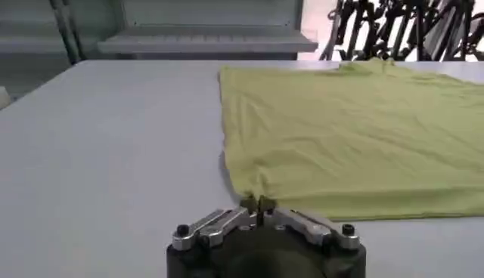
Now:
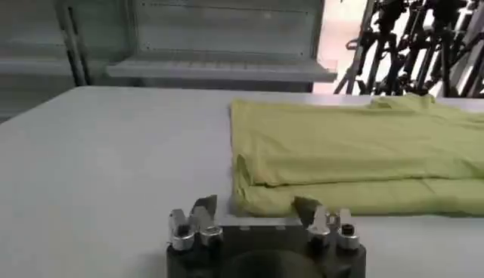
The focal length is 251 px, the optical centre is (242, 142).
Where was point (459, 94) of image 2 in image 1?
[432, 60]
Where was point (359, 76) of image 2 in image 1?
[340, 46]
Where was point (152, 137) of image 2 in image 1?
[157, 98]
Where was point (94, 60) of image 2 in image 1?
[86, 37]
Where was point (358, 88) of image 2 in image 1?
[339, 56]
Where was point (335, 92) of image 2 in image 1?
[318, 62]
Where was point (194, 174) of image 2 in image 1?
[195, 121]
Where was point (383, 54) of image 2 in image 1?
[361, 22]
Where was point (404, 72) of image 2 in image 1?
[381, 40]
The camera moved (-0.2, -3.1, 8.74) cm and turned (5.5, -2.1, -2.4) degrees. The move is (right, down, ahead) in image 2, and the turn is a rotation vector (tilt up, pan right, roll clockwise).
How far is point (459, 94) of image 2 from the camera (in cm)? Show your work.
Same point in image 1: (432, 60)
Lens distortion: small
With the camera's turn undone = (432, 60) rotated by (-5.5, 2.1, 2.4) degrees = (445, 92)
Shift in x = 445 − 459 = -14 px
Pixels from centre = 445 − 242 = 203 px
Depth = (focal length × move right − pixels from centre × move ahead) / shift = (251 × (-0.2) − 203 × 8.74) / (-14) = (-50.2 − 1774.22) / (-14) = -1824.42 / (-14) = 130.3 cm
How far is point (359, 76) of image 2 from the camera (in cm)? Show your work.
Same point in image 1: (340, 46)
Lens distortion: small
With the camera's turn undone = (340, 46) rotated by (-5.5, 2.1, 2.4) degrees = (351, 76)
Shift in x = 351 − 359 = -8 px, too small to triangulate
Depth ≈ 127.6 cm
